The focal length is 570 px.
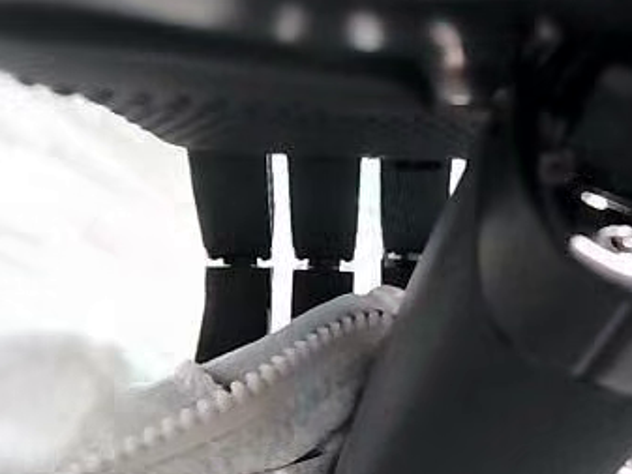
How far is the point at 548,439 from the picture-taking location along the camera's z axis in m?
0.06

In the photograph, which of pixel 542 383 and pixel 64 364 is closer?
pixel 542 383

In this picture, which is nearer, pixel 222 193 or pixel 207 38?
pixel 207 38

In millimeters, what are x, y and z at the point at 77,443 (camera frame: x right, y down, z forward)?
(-40, 34, 95)

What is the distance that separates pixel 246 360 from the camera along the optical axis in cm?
10.3

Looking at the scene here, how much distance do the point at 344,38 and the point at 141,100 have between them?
0.114 feet

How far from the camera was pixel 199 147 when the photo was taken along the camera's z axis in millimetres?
102

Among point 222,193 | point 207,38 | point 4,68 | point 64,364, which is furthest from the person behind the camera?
point 222,193

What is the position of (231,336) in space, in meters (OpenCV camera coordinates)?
(-0.020, 0.024, 0.138)

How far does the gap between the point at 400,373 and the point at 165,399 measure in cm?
4.3

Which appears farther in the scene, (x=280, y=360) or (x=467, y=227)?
(x=280, y=360)

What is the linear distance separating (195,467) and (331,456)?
2.3 cm

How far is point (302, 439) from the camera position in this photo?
9.4 cm

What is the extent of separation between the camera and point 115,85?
70mm

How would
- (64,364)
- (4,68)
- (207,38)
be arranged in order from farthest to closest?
(64,364) → (4,68) → (207,38)

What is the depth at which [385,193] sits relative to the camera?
0.13 metres

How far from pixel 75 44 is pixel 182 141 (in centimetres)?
4.0

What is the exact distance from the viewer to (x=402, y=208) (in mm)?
132

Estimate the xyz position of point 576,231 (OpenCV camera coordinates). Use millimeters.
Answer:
(23, -1, 50)

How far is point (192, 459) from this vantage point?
3.62 inches

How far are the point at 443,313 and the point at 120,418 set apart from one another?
5.9 cm

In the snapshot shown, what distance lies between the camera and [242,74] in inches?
2.08

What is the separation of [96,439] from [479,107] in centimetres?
7.8
